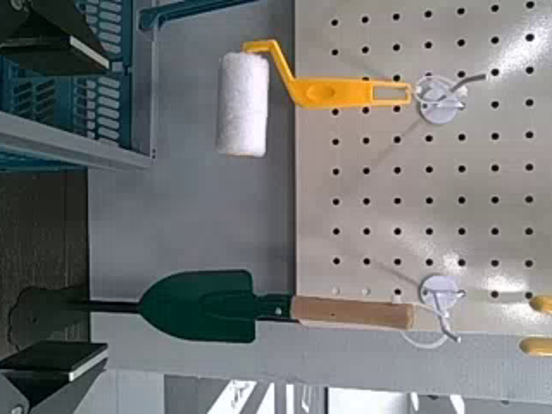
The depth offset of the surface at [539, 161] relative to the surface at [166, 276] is -8.4 centimeters.
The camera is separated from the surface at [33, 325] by 39.0 centimeters.
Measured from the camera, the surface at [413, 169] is 34.6 centimeters away.
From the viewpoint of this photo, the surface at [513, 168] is 32.8 centimeters away.
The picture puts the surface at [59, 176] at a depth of 41.8 centimeters.
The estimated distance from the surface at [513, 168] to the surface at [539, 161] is 2.2 centimeters.
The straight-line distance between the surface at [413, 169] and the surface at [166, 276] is 27.7 centimeters.
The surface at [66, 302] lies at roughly 42.7 centimeters from the camera.
